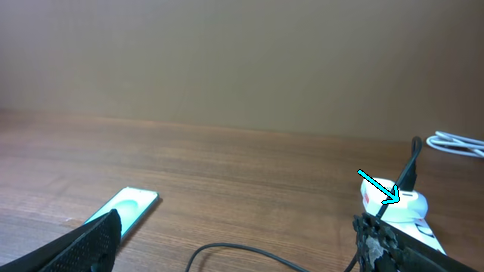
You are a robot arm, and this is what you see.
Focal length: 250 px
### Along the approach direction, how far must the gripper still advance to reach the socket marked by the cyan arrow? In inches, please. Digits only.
6.9

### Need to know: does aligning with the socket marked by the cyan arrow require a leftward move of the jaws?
nope

